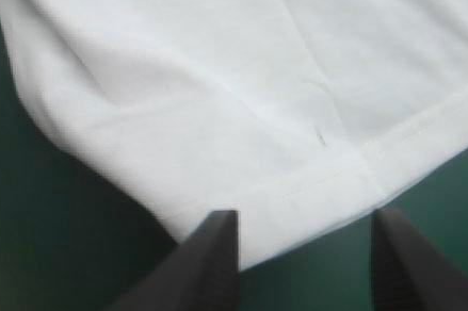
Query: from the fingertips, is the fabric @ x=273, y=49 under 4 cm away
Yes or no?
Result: No
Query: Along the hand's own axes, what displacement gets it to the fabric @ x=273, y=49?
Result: 1.2 cm left; 2.2 cm up; 9.5 cm forward
